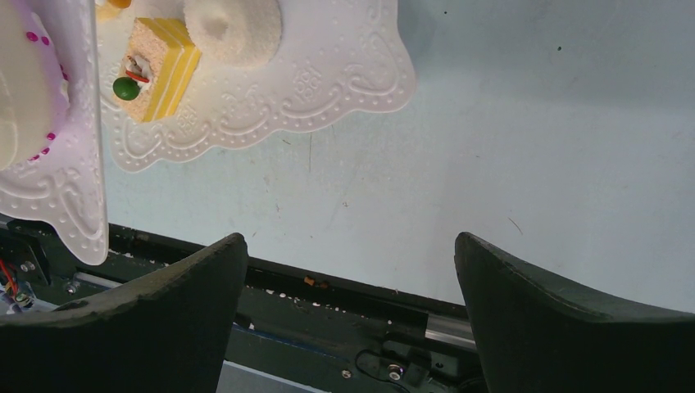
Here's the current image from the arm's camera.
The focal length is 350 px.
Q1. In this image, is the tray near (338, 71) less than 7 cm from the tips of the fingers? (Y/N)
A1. N

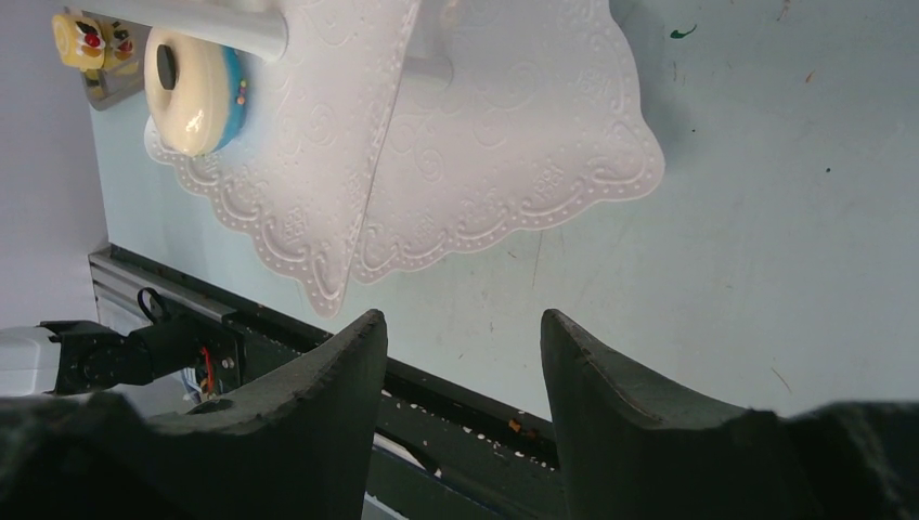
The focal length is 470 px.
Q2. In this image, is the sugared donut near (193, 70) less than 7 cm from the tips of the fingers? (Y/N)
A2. N

